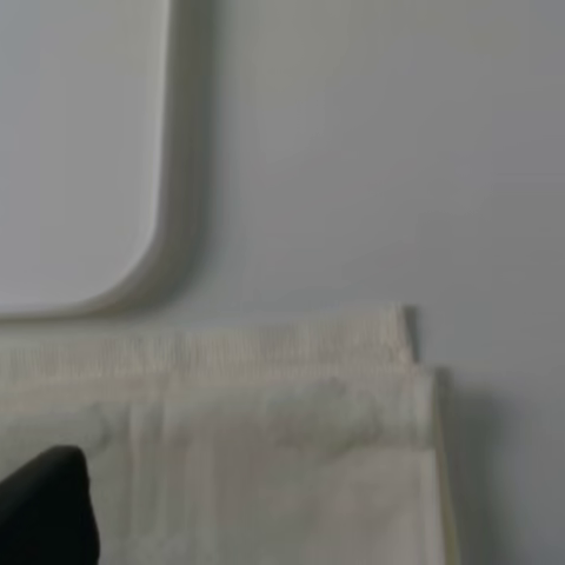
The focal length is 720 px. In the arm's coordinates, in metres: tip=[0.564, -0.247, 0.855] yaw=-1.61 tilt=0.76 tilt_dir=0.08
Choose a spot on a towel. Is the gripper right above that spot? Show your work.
Towel: at (277, 444)
Where the gripper would land: (381, 510)
Error right in the image ≈ -0.035 m
Error up in the image ≈ 0.023 m
Image right, in the arm's axes = (cos(yaw), sin(yaw)) = (cos(-1.61), sin(-1.61)) = (-0.039, -0.999)
Image up, in the arm's axes = (-sin(yaw), cos(yaw)) = (0.999, -0.039)
Move = error right × image right + error up × image up = -0.035 × (-0.039, -0.999) + 0.023 × (0.999, -0.039) = (0.024, 0.034) m
Goal = tip + move = (0.564, -0.247) + (0.024, 0.034) = (0.588, -0.213) m
Distance to move = √(0.024² + 0.034²) = 0.042 m
Lined up (within 0.02 m)? 0.042 ≥ 0.02, so no
